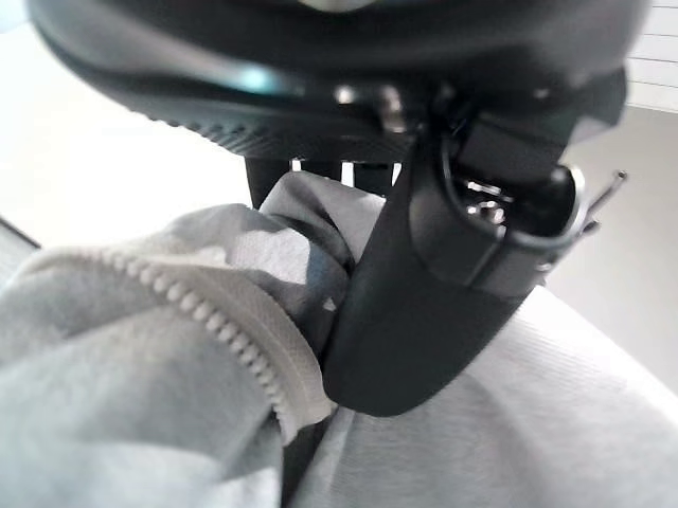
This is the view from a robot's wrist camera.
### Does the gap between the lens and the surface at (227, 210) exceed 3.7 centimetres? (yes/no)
Yes

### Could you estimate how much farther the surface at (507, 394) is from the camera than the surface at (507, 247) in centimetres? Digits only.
2.3

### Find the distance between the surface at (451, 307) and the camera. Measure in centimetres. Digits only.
6.3

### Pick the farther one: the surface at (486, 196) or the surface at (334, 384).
surface at (334, 384)

